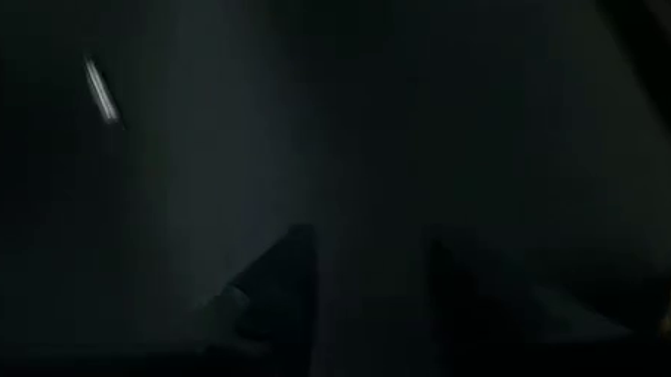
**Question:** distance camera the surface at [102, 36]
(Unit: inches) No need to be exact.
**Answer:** 11 inches

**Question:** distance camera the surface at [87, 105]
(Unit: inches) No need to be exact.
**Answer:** 11 inches

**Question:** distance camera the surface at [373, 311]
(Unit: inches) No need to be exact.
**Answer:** 10 inches

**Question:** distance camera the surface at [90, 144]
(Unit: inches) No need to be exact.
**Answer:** 11 inches

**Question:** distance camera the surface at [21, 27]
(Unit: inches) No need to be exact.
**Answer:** 11 inches

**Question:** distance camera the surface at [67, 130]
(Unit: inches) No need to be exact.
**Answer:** 11 inches

